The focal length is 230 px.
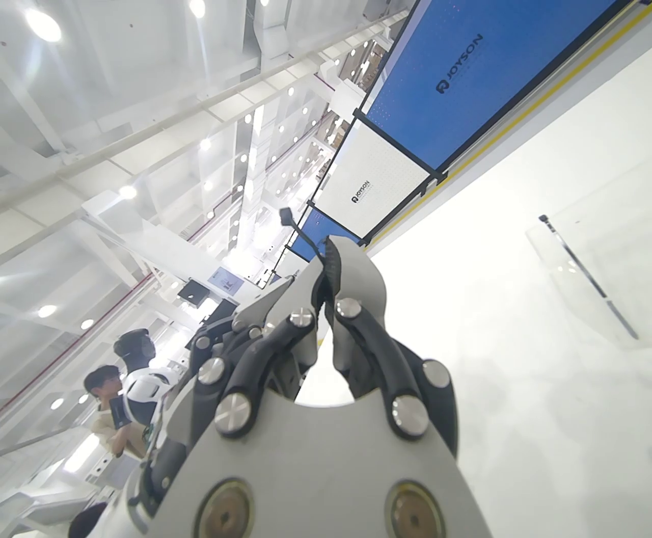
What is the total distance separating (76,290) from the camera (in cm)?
388.7

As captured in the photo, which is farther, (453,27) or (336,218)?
(336,218)

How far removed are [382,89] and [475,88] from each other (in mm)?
706

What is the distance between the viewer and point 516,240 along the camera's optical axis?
0.26 m

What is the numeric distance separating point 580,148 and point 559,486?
1.046 ft

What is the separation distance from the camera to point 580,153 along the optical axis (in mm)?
251

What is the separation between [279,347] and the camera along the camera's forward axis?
78 mm

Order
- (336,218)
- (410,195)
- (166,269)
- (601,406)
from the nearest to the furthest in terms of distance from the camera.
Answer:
1. (601,406)
2. (410,195)
3. (336,218)
4. (166,269)

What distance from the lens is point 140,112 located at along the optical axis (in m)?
3.47

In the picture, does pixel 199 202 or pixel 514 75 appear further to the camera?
pixel 199 202

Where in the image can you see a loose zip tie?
[586,274]

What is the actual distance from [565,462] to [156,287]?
20.369ft

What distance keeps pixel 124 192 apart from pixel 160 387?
373.3 cm

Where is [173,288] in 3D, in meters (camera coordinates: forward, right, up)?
(4.978, -3.624, -0.752)

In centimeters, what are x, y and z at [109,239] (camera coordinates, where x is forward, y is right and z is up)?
(346.2, -350.4, 21.9)

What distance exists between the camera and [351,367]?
0.09m

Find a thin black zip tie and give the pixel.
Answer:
(296, 226)

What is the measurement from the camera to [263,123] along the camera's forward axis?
196.73 inches

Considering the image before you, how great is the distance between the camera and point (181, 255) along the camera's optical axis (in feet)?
12.33
